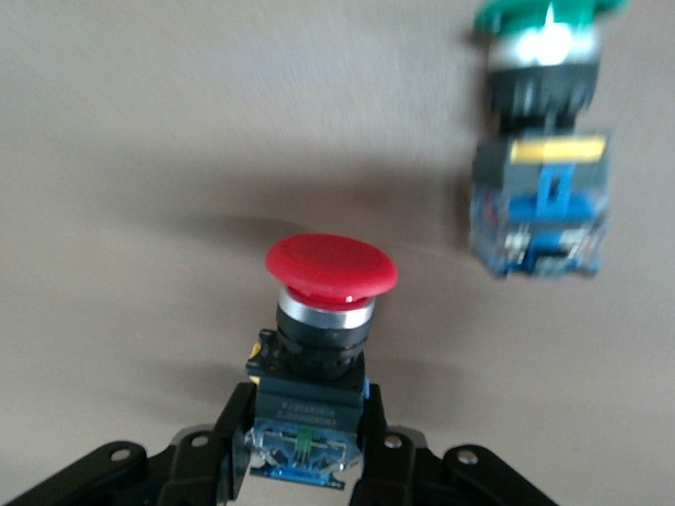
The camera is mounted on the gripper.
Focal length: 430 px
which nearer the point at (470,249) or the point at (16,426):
point at (470,249)
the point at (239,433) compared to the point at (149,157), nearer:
point at (239,433)
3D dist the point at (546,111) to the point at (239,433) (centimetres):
13.1
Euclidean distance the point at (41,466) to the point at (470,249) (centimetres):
21.3
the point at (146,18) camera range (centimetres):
14.3
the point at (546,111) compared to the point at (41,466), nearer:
point at (546,111)
